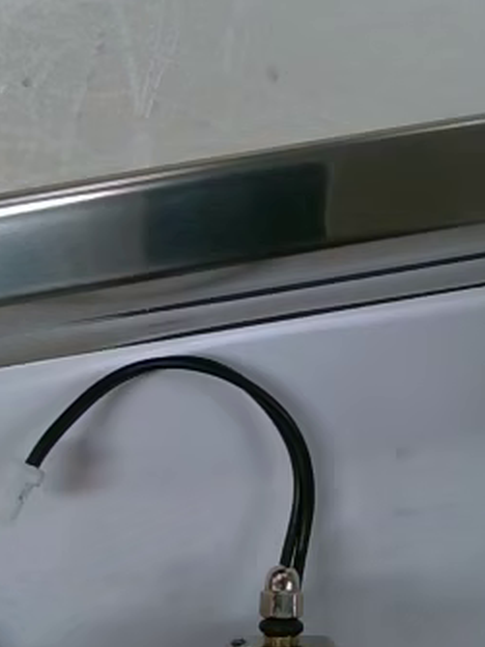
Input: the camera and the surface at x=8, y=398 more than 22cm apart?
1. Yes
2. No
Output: 2.
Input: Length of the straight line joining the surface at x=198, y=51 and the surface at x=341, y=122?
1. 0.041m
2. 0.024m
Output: 2.
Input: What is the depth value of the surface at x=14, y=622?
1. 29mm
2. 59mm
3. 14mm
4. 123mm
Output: 4.
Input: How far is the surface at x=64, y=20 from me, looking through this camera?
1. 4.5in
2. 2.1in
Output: 1.
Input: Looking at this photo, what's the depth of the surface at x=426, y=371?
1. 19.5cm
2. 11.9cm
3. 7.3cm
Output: 2.
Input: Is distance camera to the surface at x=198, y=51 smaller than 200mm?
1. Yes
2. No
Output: 1.
